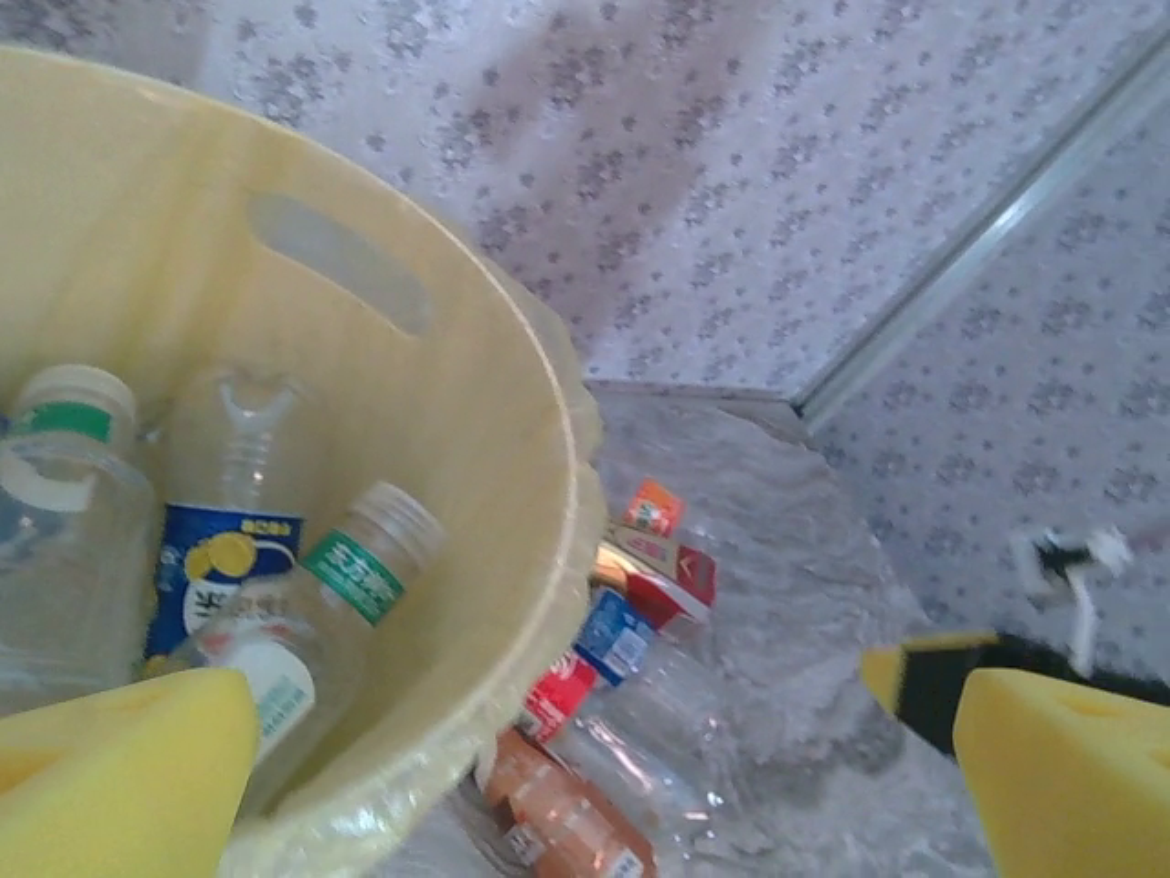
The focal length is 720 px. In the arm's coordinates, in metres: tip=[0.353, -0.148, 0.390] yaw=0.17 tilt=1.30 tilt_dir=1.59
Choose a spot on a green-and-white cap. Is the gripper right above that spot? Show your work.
Green-and-white cap: pixel (75, 392)
Where the gripper would land: below the image
Error right in the image ~ -0.144 m
Error up in the image ~ 0.173 m
Image right, in the arm's axes = (cos(yaw), sin(yaw)) = (cos(0.17), sin(0.17)) = (0.986, 0.169)
Image up, in the arm's axes = (-sin(yaw), cos(yaw)) = (-0.169, 0.986)
Move = error right * image right + error up * image up = -0.144 * (0.986, 0.169) + 0.173 * (-0.169, 0.986) = (-0.171, 0.146) m
New position = tip + move = (0.353, -0.148) + (-0.171, 0.146) = (0.182, -0.002) m
Distance to move = sqrt((-0.171)**2 + 0.146**2) = 0.225 m
Lined up (within 0.02 m)? 0.225 >= 0.02, so no
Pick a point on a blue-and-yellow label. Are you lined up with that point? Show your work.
Blue-and-yellow label: pixel (223, 558)
Where the gripper would land: below the image
Error right in the image ~ -0.071 m
Error up in the image ~ 0.136 m
Image right, in the arm's axes = (cos(yaw), sin(yaw)) = (cos(0.17), sin(0.17)) = (0.986, 0.169)
Image up, in the arm's axes = (-sin(yaw), cos(yaw)) = (-0.169, 0.986)
Move = error right * image right + error up * image up = -0.071 * (0.986, 0.169) + 0.136 * (-0.169, 0.986) = (-0.093, 0.122) m
New position = tip + move = (0.353, -0.148) + (-0.093, 0.122) = (0.260, -0.026) m
Distance to move = sqrt((-0.093)**2 + 0.122**2) = 0.153 m
Lined up (within 0.02 m)? 0.153 >= 0.02, so no
